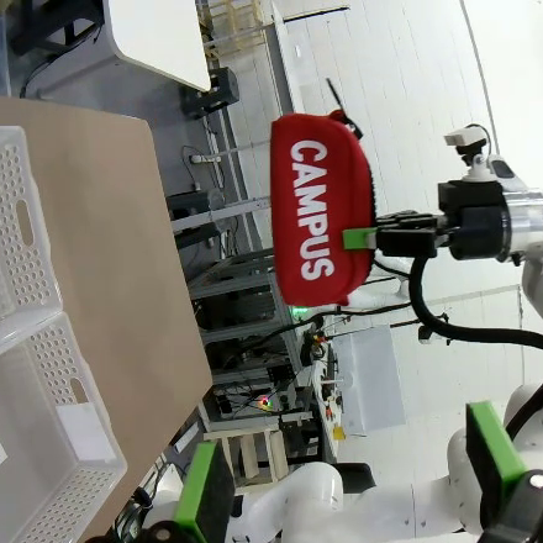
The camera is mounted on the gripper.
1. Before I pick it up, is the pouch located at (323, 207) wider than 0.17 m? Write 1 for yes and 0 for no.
0
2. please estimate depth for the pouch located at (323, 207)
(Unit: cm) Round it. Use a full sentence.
From the lens, the pouch located at (323, 207) is about 46 cm away.
